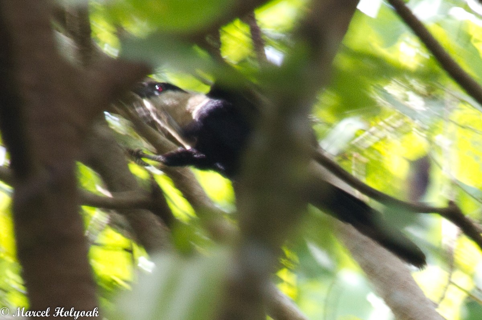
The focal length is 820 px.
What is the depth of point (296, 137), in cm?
46.8
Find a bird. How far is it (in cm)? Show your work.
Location: (227, 143)
Edges: (135, 88), (424, 257)
Size in the image = sqrt((424 - 135)**2 + (257 - 88)**2) = 335 px
Actual size ~ 42.0 cm
Distance = focal length * actual size / size in the image = 820 * 42.0 / 335 = 102.8 cm
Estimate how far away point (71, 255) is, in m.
0.534
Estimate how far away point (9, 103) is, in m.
0.526
